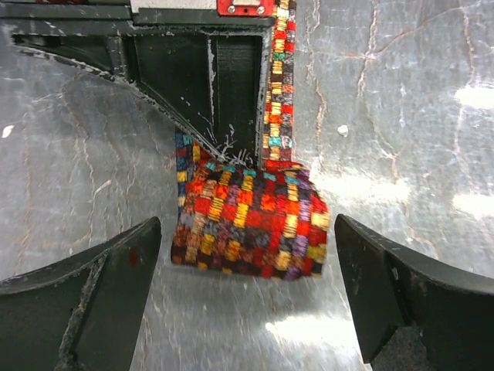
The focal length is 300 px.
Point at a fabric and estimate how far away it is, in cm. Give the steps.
Pixel: (251, 222)
Edges: (183, 208), (328, 225)
Size in the image = √((328 − 183)² + (225 − 208)²) = 146 px
Real size ≈ 6.6 cm
Depth = focal length × real size / size in the image = 300 × 6.6 / 146 = 13.6 cm
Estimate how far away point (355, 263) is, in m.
0.123
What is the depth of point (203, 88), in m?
0.138
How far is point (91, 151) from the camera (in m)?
0.181
